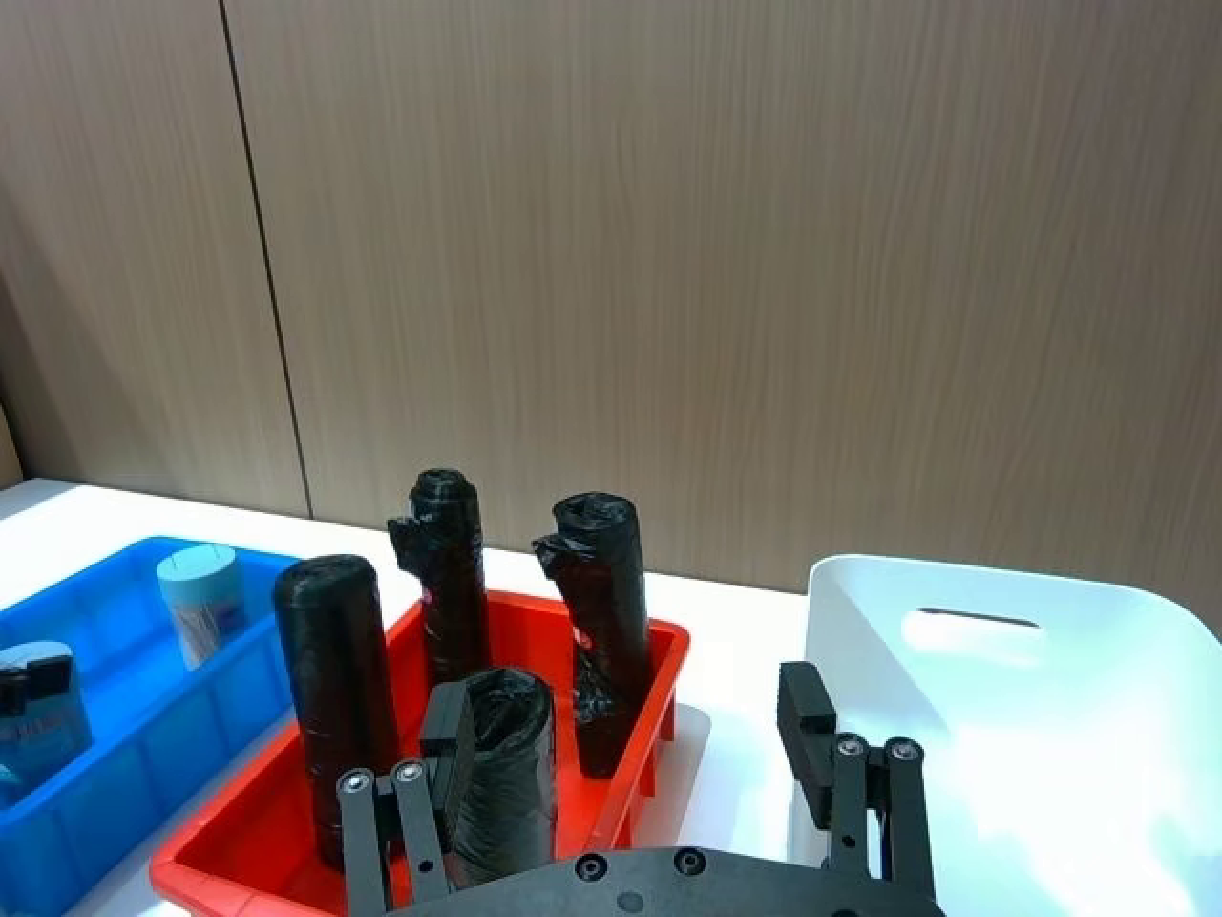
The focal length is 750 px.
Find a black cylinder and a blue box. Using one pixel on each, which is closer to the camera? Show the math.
Black cylinder: at (329, 610), depth ~ 32.6 cm
Blue box: at (167, 725), depth ~ 39.2 cm
Depths: 32.6 < 39.2
Closer: black cylinder
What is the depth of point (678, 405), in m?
0.60
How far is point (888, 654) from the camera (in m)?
0.46
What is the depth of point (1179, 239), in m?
0.46
